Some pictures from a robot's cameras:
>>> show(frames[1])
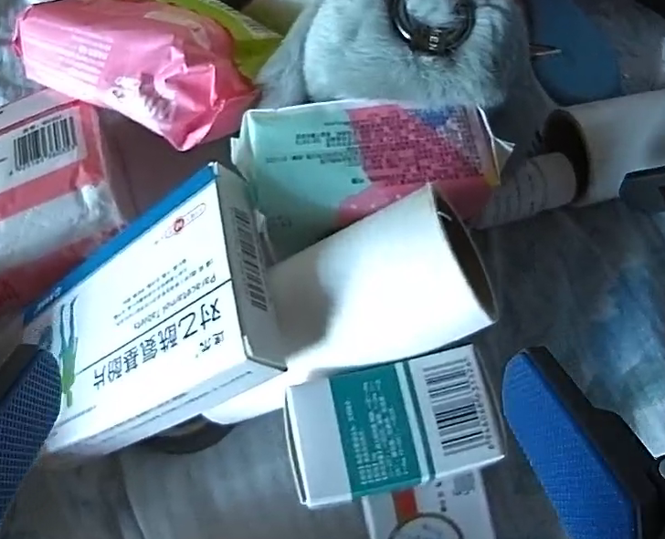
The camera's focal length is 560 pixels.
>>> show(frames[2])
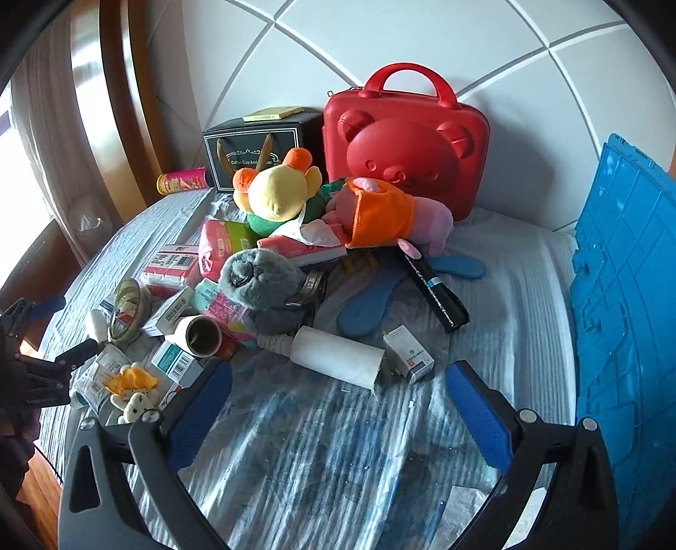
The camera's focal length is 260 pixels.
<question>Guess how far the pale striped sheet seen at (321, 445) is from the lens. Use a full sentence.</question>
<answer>From the lens, the pale striped sheet seen at (321, 445) is about 0.236 m away.</answer>
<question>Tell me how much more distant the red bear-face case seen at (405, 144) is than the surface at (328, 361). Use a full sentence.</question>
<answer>Depth-wise, the red bear-face case seen at (405, 144) exceeds the surface at (328, 361) by 0.085 m.</answer>
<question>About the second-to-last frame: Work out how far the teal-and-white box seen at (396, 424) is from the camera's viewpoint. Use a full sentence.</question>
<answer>The scene depth at the teal-and-white box seen at (396, 424) is 0.152 m.</answer>
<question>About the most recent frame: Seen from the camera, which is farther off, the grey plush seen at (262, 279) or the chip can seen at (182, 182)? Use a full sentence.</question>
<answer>Between the grey plush seen at (262, 279) and the chip can seen at (182, 182), the object deeper in the scene is the chip can.</answer>
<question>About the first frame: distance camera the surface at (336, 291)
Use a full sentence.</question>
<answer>The surface at (336, 291) sits 0.156 m from the camera.</answer>
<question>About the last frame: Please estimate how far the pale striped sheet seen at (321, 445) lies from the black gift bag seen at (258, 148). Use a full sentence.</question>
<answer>The real-world distance between the pale striped sheet seen at (321, 445) and the black gift bag seen at (258, 148) is approximately 0.540 m.</answer>
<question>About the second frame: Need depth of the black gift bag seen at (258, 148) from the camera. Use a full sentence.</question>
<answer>The scene depth at the black gift bag seen at (258, 148) is 0.479 m.</answer>
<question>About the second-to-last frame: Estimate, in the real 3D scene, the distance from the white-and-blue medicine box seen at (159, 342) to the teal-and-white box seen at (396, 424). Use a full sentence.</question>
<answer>Going straight from the white-and-blue medicine box seen at (159, 342) to the teal-and-white box seen at (396, 424) covers 0.072 m.</answer>
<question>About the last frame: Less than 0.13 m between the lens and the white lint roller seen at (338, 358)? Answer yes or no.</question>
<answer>no</answer>
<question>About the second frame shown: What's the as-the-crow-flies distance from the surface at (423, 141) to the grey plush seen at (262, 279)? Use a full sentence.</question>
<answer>As the crow flies, the surface at (423, 141) to the grey plush seen at (262, 279) is 0.315 m.</answer>
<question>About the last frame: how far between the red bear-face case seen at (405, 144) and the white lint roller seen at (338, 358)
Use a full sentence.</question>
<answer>In the real scene, the red bear-face case seen at (405, 144) and the white lint roller seen at (338, 358) are separated by 0.329 m, point to point.</answer>
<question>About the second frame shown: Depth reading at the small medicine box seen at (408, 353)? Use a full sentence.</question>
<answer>The distance between the lens and the small medicine box seen at (408, 353) is 0.274 m.</answer>
